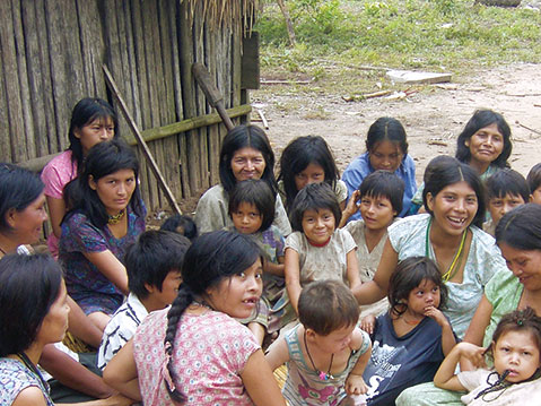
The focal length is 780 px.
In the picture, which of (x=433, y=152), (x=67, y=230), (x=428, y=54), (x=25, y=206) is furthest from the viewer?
(x=428, y=54)

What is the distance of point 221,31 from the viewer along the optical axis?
648 cm

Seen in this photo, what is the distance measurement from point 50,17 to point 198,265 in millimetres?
3240

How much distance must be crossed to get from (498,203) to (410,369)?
113cm

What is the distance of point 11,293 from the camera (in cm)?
219

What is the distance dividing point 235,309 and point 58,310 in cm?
55

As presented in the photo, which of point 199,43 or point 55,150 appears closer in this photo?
point 55,150

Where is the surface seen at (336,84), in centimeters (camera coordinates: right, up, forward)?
(99, 179, 1179)

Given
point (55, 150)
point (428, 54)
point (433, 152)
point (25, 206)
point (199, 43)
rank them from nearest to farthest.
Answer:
point (25, 206)
point (55, 150)
point (199, 43)
point (433, 152)
point (428, 54)

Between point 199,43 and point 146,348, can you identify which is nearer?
point 146,348

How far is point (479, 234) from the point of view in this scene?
12.2 feet

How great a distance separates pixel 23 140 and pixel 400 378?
2.95 meters

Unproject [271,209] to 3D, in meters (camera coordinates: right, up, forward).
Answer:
(0.01, -0.04, 4.02)

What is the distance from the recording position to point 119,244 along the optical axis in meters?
3.88

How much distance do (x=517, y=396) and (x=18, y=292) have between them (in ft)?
5.79

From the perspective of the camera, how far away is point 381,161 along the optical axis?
15.8ft

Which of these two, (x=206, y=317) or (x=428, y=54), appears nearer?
(x=206, y=317)

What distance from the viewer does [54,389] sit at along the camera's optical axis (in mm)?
3098

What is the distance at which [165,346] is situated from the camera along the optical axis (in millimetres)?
2413

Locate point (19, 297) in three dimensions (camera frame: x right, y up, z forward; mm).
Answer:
(-689, -262, 2196)

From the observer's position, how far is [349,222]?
14.3 feet

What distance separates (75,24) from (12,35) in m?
0.48

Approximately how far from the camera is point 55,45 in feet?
17.1
